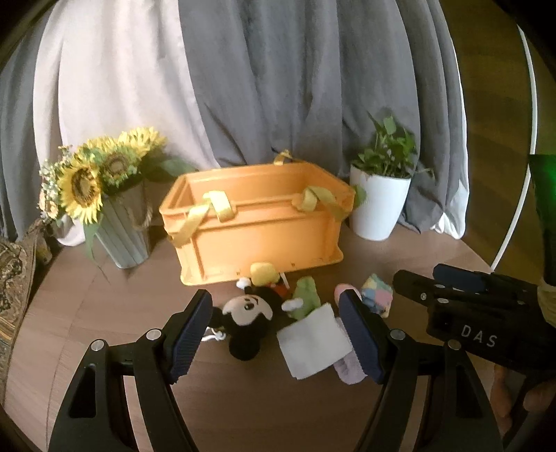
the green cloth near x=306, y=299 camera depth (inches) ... 10.6
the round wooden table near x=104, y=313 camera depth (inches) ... 10.4
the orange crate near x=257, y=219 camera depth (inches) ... 11.5
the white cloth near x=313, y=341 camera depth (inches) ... 9.1
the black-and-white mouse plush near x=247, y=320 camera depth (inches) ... 9.2
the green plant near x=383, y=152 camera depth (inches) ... 14.5
